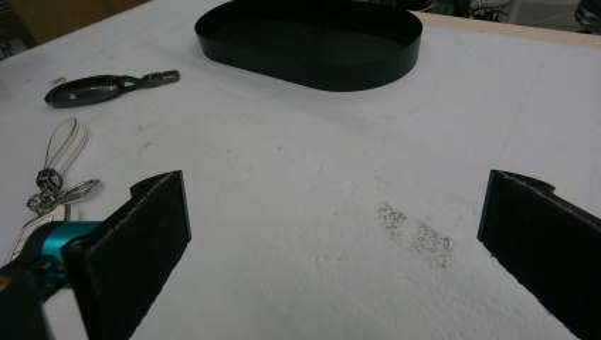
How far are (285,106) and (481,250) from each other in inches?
7.87

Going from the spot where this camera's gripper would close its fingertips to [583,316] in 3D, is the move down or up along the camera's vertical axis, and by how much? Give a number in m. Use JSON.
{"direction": "down", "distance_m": 0.024}

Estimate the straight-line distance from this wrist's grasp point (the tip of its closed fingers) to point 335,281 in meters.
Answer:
0.08

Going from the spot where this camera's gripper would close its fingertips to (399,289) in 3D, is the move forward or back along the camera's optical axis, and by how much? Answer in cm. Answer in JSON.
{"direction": "forward", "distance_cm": 5.3}

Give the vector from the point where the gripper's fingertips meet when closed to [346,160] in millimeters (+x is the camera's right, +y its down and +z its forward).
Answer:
(27, -13, 125)

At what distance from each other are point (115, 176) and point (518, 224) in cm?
27.8

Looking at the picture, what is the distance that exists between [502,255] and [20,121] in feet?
1.51

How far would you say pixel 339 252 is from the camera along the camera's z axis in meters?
0.18

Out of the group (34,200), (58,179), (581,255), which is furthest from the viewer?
(58,179)

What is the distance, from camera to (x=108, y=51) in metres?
0.46

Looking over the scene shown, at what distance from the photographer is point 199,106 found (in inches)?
12.51

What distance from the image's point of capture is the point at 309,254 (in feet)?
0.61

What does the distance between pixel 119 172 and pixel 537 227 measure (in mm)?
283

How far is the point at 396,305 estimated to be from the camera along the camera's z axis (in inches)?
6.31

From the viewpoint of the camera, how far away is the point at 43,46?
1.679 feet

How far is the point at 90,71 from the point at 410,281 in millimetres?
468

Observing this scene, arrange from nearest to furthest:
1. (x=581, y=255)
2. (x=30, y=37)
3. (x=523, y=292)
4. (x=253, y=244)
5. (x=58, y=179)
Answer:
(x=581, y=255)
(x=523, y=292)
(x=253, y=244)
(x=58, y=179)
(x=30, y=37)

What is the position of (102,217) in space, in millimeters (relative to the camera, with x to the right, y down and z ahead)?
(-147, 36, 228)

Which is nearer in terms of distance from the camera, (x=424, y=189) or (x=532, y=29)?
(x=424, y=189)

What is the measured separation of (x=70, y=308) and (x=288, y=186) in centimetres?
15.3

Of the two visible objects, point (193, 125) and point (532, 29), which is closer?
point (193, 125)

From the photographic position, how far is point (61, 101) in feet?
1.13

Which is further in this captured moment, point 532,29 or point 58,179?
point 532,29

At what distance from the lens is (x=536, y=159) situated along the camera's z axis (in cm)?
21.5

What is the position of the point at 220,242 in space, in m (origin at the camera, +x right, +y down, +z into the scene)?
(-0.052, 0.048, 0.200)

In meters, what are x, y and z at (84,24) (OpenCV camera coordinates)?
(-1.124, -0.754, 1.590)

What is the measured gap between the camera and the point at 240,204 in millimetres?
220
